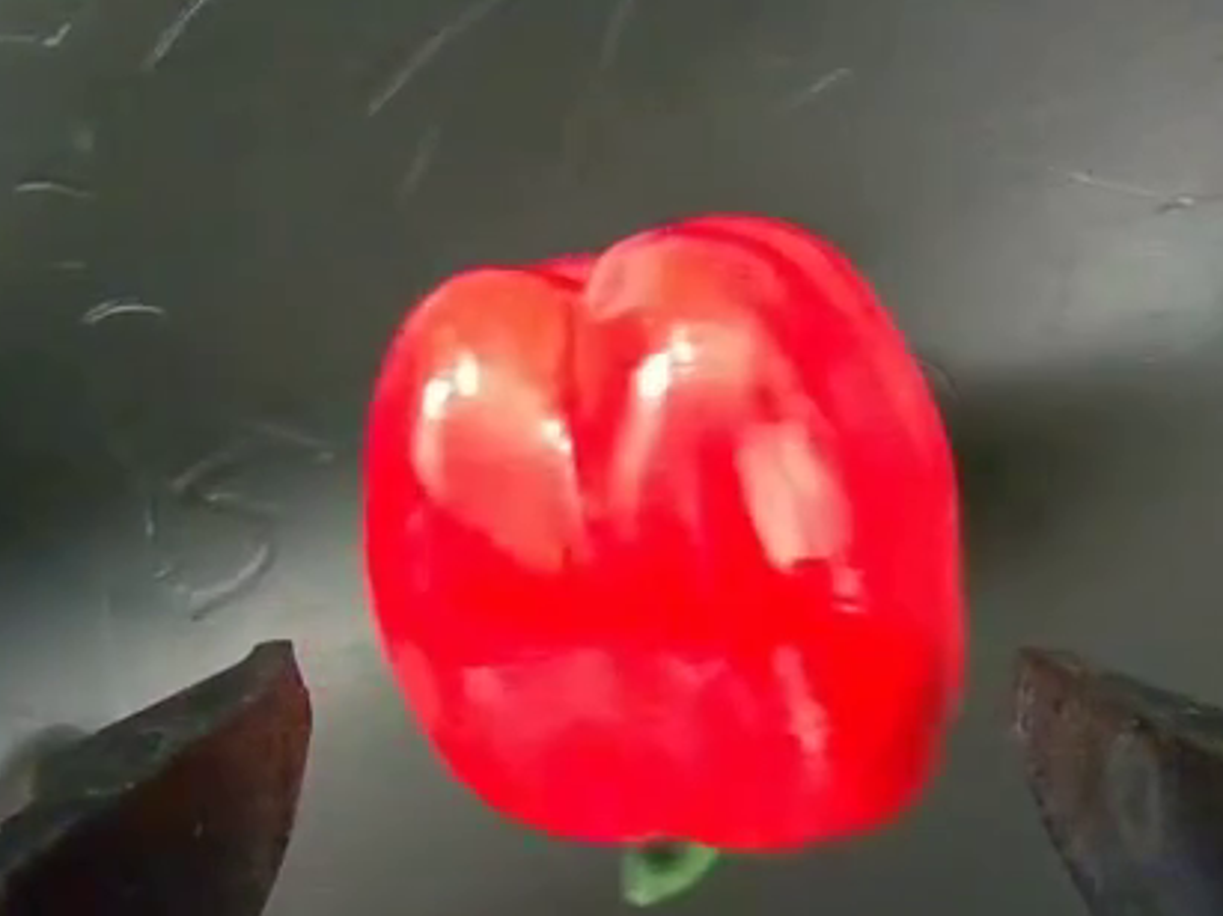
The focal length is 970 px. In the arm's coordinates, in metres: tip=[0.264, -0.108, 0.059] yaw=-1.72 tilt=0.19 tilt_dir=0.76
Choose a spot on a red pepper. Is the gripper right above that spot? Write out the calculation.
Red pepper: pixel (659, 524)
Going straight down, the gripper lands at: (669, 685)
Offset right in the image ≈ -0.001 m
Offset up in the image ≈ 0.020 m
Image right, in the arm's axes = (cos(yaw), sin(yaw)) = (cos(-1.72), sin(-1.72)) = (-0.149, -0.989)
Image up, in the arm's axes = (-sin(yaw), cos(yaw)) = (0.989, -0.149)
Move = offset right · image right + offset up · image up = -0.001 · (-0.149, -0.989) + 0.020 · (0.989, -0.149) = (0.020, -0.002) m
Target = tip + move = (0.264, -0.108) + (0.020, -0.002) = (0.284, -0.110) m
Length of the move = √(0.020² + (-0.002)²) = 0.02010 m
Lined up (within 0.02 m)? 0.02010 ≥ 0.02, so no
